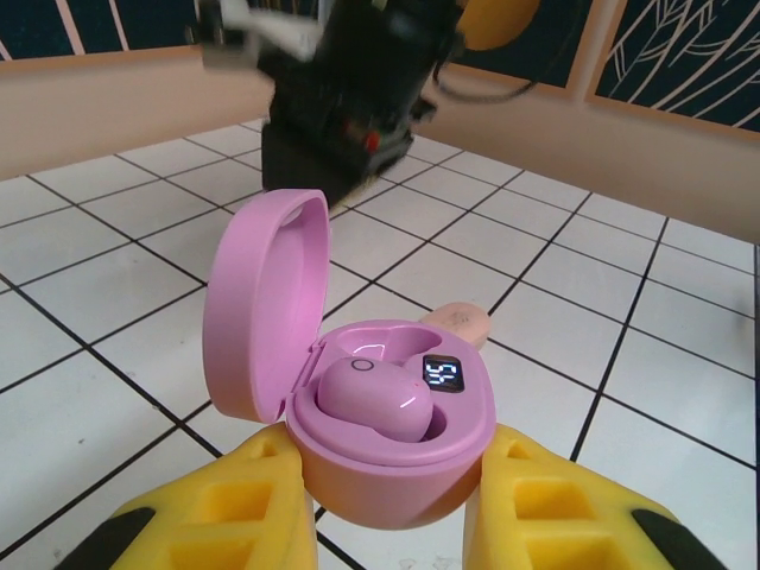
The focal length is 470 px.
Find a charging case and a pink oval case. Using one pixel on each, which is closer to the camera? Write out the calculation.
Charging case: at (382, 461), depth ≈ 7.3 cm
Pink oval case: at (463, 321), depth ≈ 34.2 cm
Depths: 7.3 < 34.2
Closer: charging case
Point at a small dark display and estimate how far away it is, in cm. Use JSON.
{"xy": [442, 377], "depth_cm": 9.7}
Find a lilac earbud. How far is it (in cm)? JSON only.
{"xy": [374, 398], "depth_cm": 8.0}
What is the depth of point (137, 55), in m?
0.572
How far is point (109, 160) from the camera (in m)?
0.563
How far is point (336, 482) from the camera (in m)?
0.075
